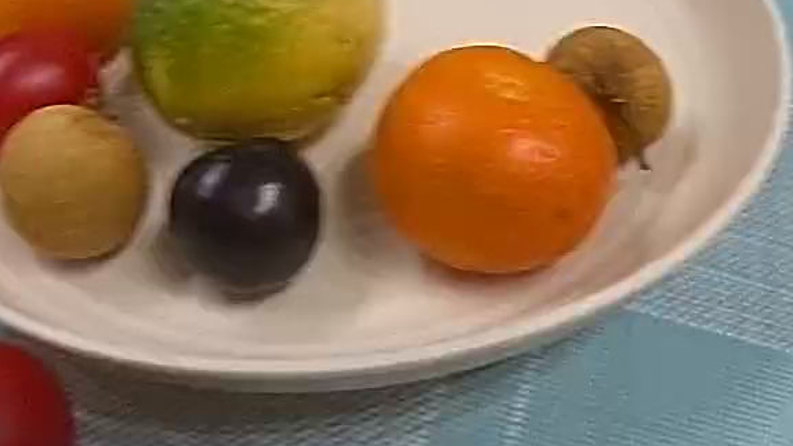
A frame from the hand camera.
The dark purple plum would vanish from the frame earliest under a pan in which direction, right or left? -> right
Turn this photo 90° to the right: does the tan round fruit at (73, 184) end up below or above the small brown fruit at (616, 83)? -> above
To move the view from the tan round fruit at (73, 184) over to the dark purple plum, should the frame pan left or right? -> right
